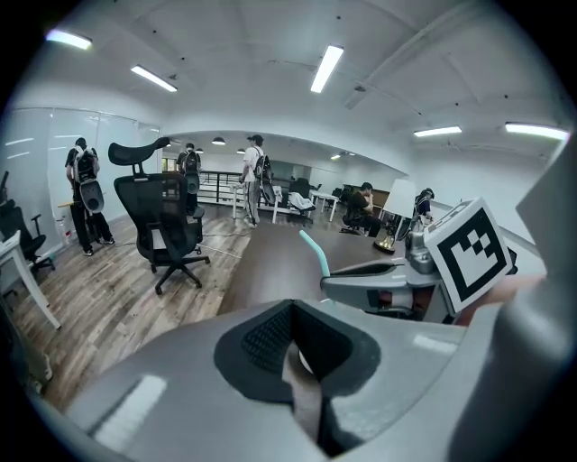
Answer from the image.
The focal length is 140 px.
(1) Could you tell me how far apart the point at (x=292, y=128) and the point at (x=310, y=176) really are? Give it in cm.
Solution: 194.5 centimetres
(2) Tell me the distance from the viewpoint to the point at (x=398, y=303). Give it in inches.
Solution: 3.7 inches
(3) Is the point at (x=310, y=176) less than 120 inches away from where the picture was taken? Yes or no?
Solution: No
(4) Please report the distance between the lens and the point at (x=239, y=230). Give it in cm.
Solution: 228.1 centimetres
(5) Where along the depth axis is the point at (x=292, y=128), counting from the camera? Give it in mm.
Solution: 2747 millimetres
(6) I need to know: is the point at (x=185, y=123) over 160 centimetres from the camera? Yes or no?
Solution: Yes
